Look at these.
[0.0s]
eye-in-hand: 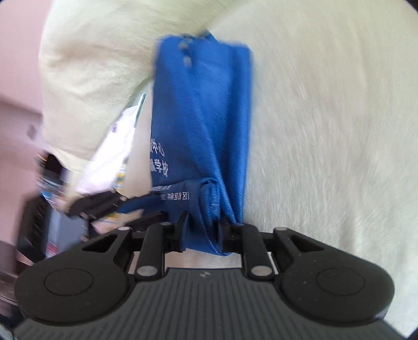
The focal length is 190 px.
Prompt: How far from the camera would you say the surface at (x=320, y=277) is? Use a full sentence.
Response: The distance from the camera to the surface at (x=320, y=277) is 1.8 in.

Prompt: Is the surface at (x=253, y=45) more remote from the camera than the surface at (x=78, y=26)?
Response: No.

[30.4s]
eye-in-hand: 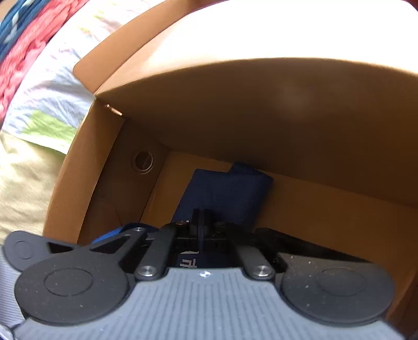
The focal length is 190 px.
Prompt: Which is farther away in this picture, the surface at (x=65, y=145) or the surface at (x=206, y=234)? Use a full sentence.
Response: Of the pair the surface at (x=65, y=145) and the surface at (x=206, y=234), the one farther out is the surface at (x=65, y=145).

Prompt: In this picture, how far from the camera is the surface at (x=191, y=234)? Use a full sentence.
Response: Judging by eye, the surface at (x=191, y=234) is 3.8 in from the camera.

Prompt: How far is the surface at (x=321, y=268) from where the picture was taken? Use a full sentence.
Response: The surface at (x=321, y=268) appears at a camera distance of 2.0 in.

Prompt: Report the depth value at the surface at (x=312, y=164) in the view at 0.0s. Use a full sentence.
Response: The estimated depth of the surface at (x=312, y=164) in the view at 0.0s from the camera is 4.7 in.

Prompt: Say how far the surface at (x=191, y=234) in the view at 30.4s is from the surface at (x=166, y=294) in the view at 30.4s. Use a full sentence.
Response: Between the surface at (x=191, y=234) in the view at 30.4s and the surface at (x=166, y=294) in the view at 30.4s, the distance is 2.0 in.

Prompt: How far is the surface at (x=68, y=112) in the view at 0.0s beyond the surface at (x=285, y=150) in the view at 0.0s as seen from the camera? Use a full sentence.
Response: From the camera, the surface at (x=68, y=112) in the view at 0.0s is more distant than the surface at (x=285, y=150) in the view at 0.0s by 23.0 in.

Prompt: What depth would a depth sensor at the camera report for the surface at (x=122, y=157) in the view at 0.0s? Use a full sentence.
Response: The distance from the camera to the surface at (x=122, y=157) in the view at 0.0s is 19.9 in.

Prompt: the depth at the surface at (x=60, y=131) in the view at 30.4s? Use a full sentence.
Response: The camera is separated from the surface at (x=60, y=131) in the view at 30.4s by 9.4 in.

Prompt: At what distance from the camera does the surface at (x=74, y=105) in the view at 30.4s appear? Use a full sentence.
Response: The distance between the lens and the surface at (x=74, y=105) in the view at 30.4s is 9.7 in.

